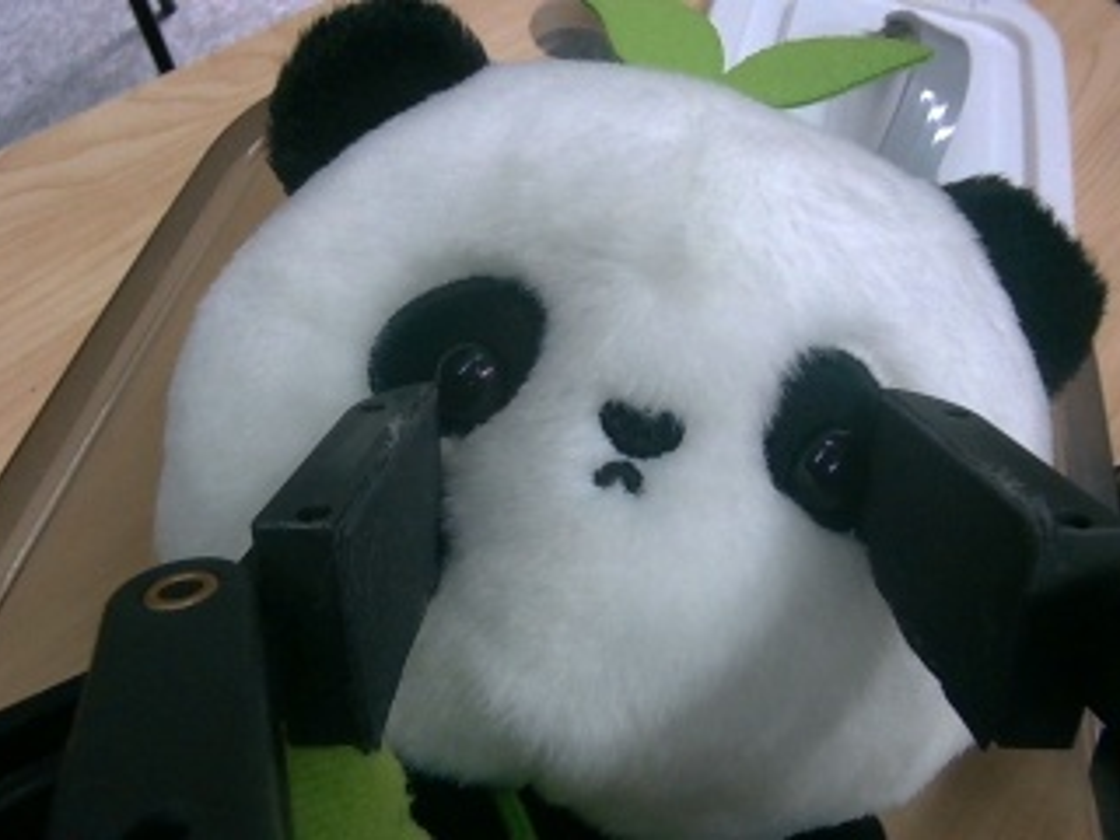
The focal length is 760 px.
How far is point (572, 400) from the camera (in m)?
0.099
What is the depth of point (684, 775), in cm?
9.5
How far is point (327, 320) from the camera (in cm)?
10.2
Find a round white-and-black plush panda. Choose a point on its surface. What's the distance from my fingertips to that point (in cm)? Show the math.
Where the fingertips would meet: at (649, 471), depth ≈ 11.4 cm
Round white-and-black plush panda: at (572, 236), depth ≈ 10.1 cm
Forward = object depth − fingertip depth = 10.1 − 11.4 = -1.3 cm
Right of the fingertips ≈ -1.1 cm
Down from the fingertips ≈ -3.2 cm
Distance = √(forward² + right² + down²) = √((-1.3)² + (-1.1)² + (-3.2)²) = 3.6 cm
